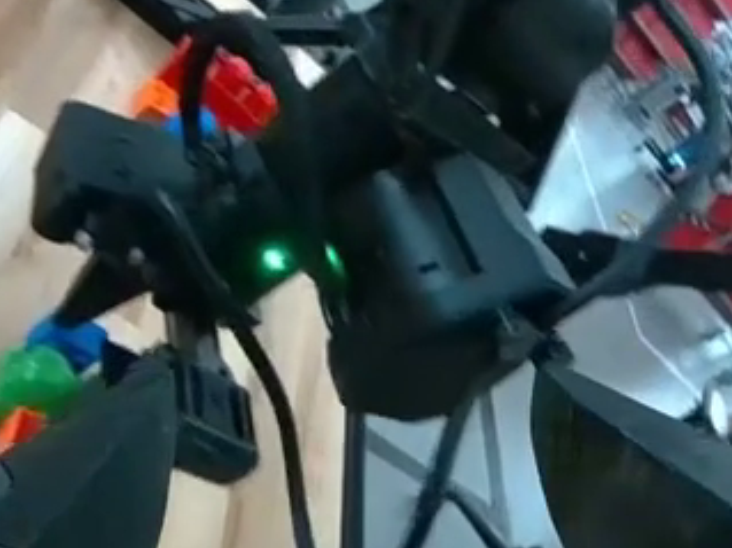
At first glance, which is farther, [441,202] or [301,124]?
[301,124]

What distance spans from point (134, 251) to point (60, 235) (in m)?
0.031

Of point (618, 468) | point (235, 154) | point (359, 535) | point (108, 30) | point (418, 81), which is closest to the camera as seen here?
point (618, 468)

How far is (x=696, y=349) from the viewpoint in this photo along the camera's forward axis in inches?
171.78

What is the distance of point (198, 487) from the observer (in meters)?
0.423

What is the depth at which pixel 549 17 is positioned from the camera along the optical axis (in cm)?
23.6

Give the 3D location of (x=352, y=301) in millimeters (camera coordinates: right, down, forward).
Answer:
(-5, 9, 231)

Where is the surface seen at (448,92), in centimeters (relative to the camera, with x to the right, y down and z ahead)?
(2.4, -5.5, 23.0)

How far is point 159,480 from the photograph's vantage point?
0.093m

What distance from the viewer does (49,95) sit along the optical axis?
490 mm

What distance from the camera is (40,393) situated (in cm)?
34.3

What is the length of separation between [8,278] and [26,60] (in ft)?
0.597

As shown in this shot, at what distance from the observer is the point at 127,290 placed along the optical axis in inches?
13.93

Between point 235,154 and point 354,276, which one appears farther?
point 235,154

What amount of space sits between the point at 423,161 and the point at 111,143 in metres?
0.111

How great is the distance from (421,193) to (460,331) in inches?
1.85

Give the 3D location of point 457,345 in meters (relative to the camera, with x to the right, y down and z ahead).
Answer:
(0.026, 0.021, 0.220)

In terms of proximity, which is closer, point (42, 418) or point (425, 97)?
point (425, 97)

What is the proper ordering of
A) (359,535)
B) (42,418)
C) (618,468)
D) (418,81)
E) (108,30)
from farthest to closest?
1. (108,30)
2. (359,535)
3. (42,418)
4. (418,81)
5. (618,468)

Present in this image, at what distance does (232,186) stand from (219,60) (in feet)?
1.160

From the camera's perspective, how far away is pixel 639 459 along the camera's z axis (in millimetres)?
82

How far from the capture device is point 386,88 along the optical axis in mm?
231

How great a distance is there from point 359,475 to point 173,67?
347 mm
